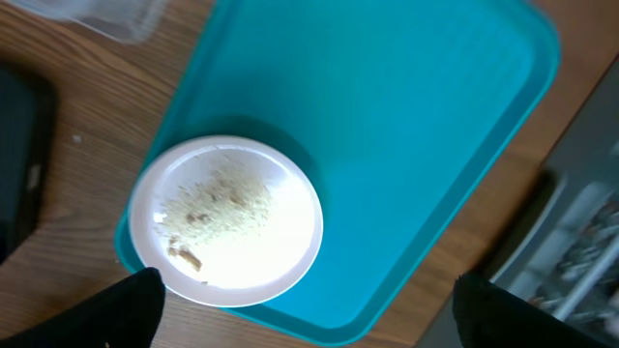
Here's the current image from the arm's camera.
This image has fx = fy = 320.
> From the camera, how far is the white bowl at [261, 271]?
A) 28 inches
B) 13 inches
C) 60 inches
B) 13 inches
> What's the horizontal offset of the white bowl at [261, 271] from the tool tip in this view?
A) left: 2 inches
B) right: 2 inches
A) left: 2 inches
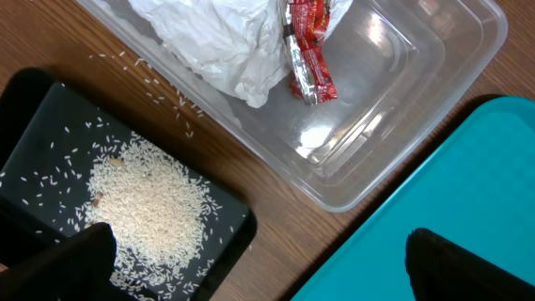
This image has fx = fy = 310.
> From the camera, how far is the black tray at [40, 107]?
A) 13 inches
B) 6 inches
A) 13 inches
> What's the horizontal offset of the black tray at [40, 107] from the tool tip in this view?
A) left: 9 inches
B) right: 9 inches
A) left: 9 inches
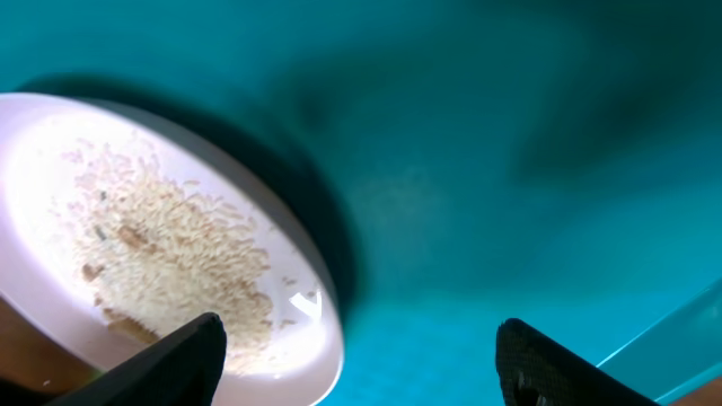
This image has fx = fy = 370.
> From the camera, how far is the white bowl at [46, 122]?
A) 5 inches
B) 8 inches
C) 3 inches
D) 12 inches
A) 5 inches
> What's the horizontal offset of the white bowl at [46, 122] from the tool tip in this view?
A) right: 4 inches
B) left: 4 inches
B) left: 4 inches
